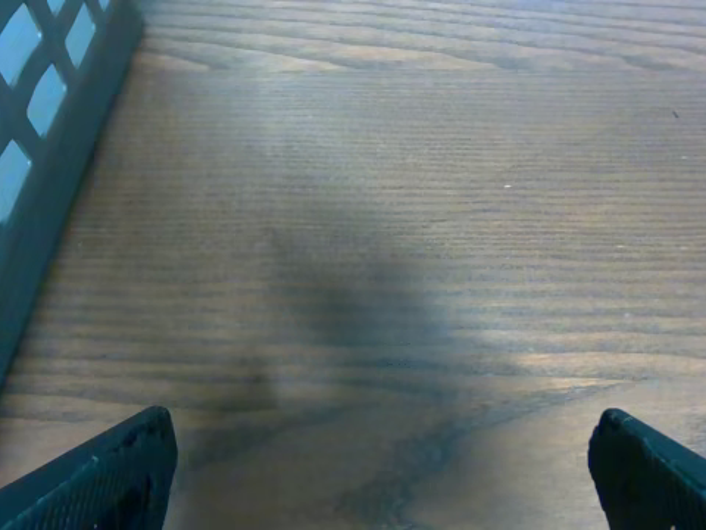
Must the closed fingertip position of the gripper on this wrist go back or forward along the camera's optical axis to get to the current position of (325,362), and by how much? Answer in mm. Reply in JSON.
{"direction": "forward", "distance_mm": 91}

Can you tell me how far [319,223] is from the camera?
0.215 metres

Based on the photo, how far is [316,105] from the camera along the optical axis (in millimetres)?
249

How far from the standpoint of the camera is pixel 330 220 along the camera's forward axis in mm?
216

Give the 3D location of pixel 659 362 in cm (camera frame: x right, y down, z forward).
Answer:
(12.6, 4.0, 18.8)

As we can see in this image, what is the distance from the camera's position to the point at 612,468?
0.276ft

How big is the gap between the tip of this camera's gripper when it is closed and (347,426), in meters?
0.083

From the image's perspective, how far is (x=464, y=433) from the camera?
0.571ft

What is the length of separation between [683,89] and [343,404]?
26.2 centimetres

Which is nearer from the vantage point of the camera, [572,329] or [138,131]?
[572,329]

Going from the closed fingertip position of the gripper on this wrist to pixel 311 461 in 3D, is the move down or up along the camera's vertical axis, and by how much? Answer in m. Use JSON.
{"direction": "down", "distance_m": 0.035}

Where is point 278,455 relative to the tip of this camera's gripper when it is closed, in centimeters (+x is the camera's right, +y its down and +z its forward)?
(-3.1, 3.3, 7.5)

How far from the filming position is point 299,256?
0.207 metres

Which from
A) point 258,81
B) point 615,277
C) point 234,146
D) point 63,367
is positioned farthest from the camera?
point 258,81

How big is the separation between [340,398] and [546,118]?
18.2 cm

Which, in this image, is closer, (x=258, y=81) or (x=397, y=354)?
(x=397, y=354)

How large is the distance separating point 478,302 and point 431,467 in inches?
2.70

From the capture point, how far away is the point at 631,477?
0.255 feet

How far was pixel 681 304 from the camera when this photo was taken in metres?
0.200

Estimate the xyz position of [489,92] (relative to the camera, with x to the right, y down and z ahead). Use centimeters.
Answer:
(7.5, -9.5, 25.8)

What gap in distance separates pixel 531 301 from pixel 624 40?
197 mm

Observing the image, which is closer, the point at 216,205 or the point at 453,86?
the point at 216,205

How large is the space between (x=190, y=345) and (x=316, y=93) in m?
0.145

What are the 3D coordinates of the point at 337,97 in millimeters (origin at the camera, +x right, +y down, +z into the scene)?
(-8, -88, 252)

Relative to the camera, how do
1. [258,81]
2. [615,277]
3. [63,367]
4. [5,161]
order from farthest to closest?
[258,81] → [615,277] → [63,367] → [5,161]

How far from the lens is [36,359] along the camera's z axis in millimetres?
184

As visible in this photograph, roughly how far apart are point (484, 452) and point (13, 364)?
0.580 ft
